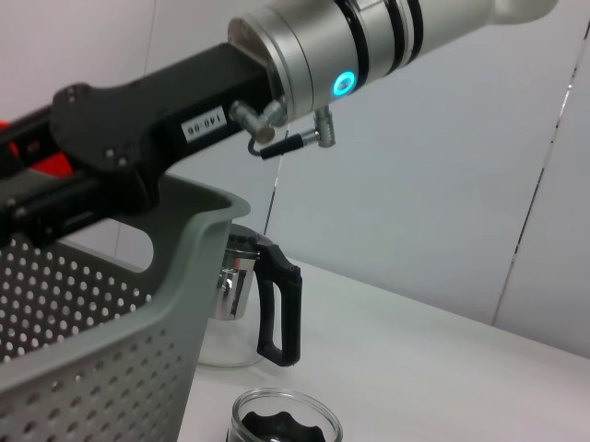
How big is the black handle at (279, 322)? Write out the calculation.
Real size ~ 10.7 cm
Edges: (277, 246), (281, 365)
Size in the image = sqrt((281 - 277)**2 + (365 - 246)**2) = 119 px
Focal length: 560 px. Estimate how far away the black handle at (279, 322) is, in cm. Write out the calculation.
Distance = focal length * real size / size in the image = 560 * 10.7 / 119 = 50.4 cm
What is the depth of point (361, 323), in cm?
71.1
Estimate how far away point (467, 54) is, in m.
0.790
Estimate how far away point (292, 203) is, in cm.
91.6
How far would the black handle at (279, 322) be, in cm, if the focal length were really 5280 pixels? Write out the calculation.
Distance = focal length * real size / size in the image = 5280 * 10.7 / 119 = 474.8 cm
